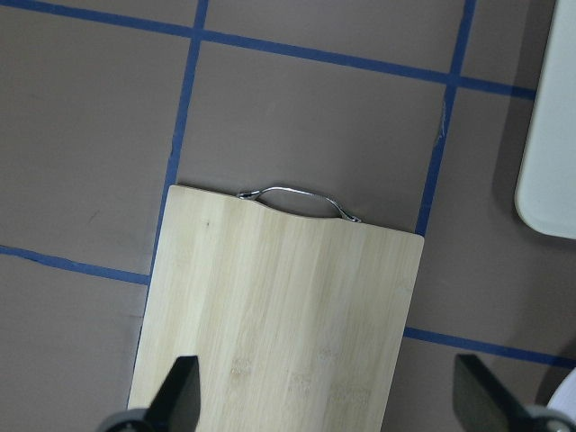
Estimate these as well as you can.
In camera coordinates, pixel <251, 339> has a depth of 0.399 metres.
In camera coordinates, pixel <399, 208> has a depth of 0.390 metres.
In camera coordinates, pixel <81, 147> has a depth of 0.403 metres.
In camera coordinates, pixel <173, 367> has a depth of 0.137 metres.
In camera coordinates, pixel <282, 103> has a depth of 0.390 metres.
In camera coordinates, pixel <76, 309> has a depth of 0.415 metres.
